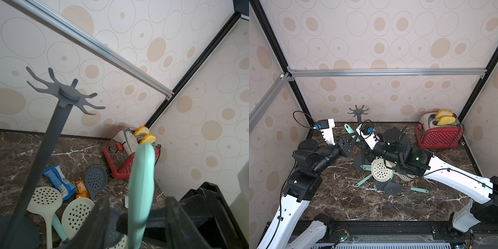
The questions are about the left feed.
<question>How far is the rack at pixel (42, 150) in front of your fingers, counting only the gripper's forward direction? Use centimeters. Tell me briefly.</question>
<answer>Around 11.2 cm to go.</answer>
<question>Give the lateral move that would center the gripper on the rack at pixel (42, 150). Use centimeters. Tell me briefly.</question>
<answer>It comes to 14.5 cm left.</answer>
